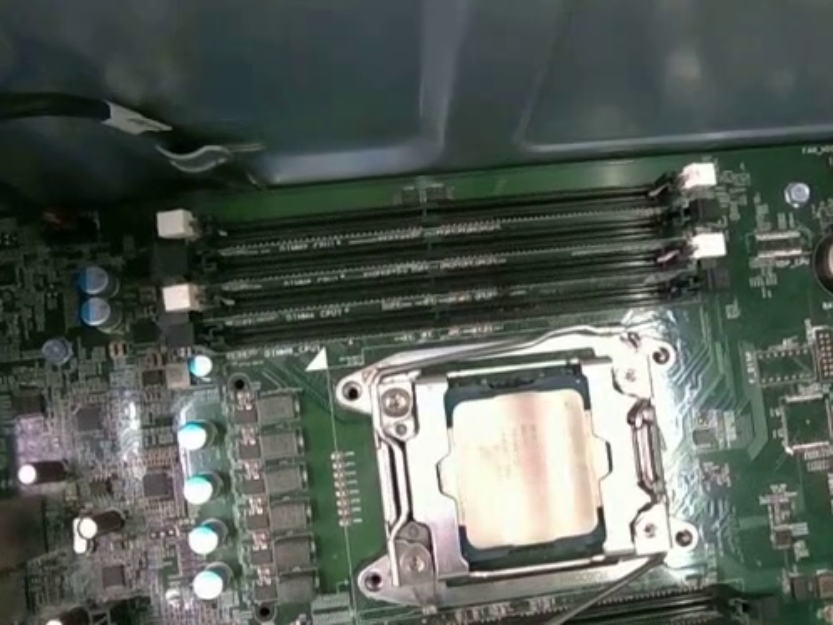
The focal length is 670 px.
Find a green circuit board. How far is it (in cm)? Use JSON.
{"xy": [795, 380], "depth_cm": 20.8}
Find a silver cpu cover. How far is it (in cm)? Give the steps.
Location: (512, 468)
Opposite edges: (381, 483), (658, 448)
Size in the image = √((658 - 381)² + (483 - 448)²) = 279 px
True size ≈ 8.2 cm
Depth = focal length · true size / size in the image = 670 · 8.2 / 279 = 19.7 cm
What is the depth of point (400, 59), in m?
0.143
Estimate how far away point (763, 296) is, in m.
0.208
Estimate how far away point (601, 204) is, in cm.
20.1
